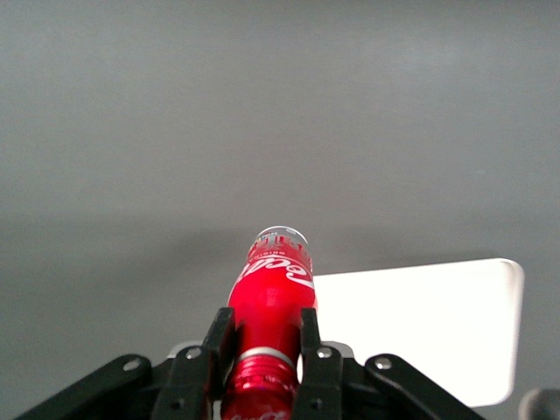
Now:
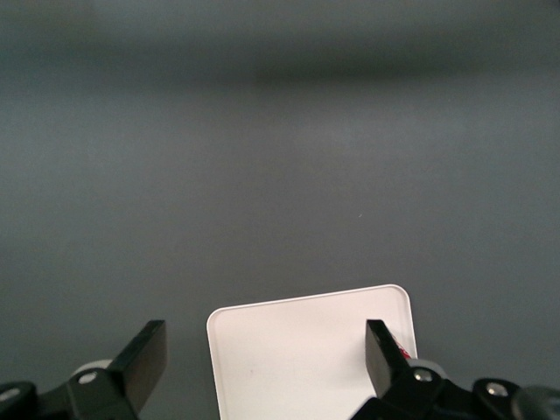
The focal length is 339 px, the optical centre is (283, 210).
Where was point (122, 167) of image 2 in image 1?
[161, 79]
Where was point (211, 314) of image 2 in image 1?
hidden
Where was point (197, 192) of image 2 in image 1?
[270, 125]
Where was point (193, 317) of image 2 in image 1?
hidden
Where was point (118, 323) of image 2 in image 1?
[159, 291]
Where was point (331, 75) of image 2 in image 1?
out of view
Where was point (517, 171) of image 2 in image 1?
out of view
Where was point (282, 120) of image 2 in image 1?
[400, 25]
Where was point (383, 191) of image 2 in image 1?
[517, 140]
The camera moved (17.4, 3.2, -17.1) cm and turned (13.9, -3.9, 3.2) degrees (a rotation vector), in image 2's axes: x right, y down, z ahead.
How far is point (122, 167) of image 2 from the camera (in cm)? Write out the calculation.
In image 1: (161, 79)
Lens distortion: small
Corrected for the turn = (161, 79) rotated by (-13.9, 3.9, -3.2) degrees = (188, 174)
Disparity in x = 188 - 122 = 66 px
Pixels from centre = 188 - 283 = -95 px
Depth = (focal length * move right - pixels from centre * move ahead) / disparity = (339 * 17.4 - (-95) * (-17.1)) / 66 = (5898.6 - 1624.5) / 66 = 4274.1 / 66 = 64.8 cm
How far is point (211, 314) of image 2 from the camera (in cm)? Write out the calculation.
In image 1: hidden, so can't triangulate
Depth ~ 62.8 cm
